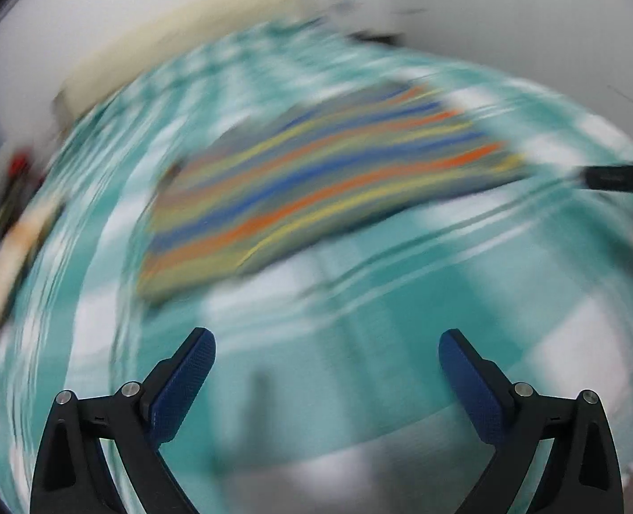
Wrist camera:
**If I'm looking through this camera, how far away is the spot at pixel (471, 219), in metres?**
The spot at pixel (471, 219) sits about 0.178 m away.

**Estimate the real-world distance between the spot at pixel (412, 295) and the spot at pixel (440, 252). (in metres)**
Best guess: 0.038 m.

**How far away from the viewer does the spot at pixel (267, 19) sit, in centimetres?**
Looks like 109.3 cm.

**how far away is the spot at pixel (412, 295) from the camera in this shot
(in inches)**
Depth: 6.0 in.

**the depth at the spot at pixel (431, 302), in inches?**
The spot at pixel (431, 302) sits about 5.7 in away.

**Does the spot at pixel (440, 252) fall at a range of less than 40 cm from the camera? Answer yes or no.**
Yes.

